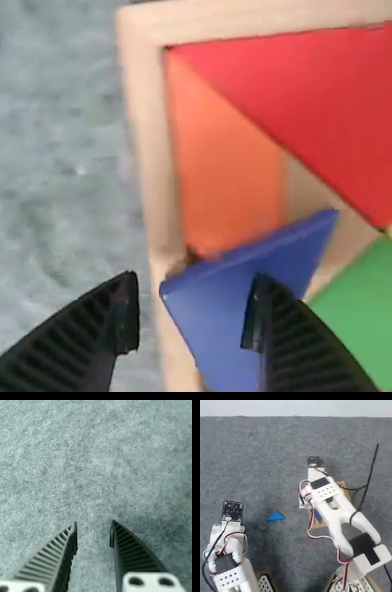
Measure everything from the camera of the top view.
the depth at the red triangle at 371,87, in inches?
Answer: 4.7 in
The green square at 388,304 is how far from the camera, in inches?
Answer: 5.3 in
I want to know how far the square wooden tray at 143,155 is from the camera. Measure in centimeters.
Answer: 12.9 cm
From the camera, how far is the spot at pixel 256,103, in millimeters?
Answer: 122 mm
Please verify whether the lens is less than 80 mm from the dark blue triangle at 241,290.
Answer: no
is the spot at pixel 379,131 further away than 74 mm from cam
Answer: yes
